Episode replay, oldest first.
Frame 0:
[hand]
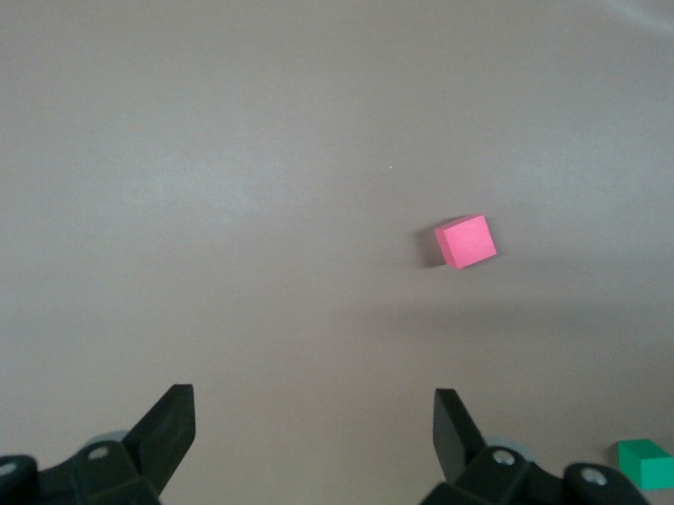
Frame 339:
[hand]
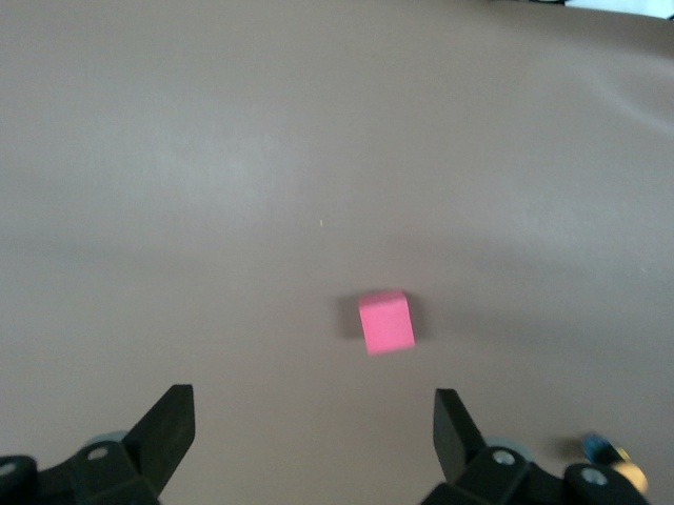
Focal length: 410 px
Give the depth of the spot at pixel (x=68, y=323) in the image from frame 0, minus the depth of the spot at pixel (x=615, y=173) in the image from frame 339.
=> 120mm.
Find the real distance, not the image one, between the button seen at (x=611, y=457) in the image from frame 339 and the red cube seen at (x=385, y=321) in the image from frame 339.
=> 355mm.
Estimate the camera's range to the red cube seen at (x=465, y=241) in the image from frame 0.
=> 568mm.
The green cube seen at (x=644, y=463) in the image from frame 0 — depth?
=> 609mm.
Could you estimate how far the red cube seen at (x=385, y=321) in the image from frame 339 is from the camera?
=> 502mm.
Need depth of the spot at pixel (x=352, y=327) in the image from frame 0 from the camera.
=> 644mm.
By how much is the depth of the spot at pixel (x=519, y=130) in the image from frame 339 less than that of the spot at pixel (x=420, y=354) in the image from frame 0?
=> 121mm.
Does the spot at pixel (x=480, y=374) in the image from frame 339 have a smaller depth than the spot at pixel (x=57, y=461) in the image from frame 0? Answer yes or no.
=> Yes.
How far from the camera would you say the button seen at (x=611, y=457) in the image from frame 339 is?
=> 532mm.
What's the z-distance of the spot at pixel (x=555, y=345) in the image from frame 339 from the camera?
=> 558mm.
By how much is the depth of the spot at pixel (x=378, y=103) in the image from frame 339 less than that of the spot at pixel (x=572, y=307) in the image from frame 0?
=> 107mm.
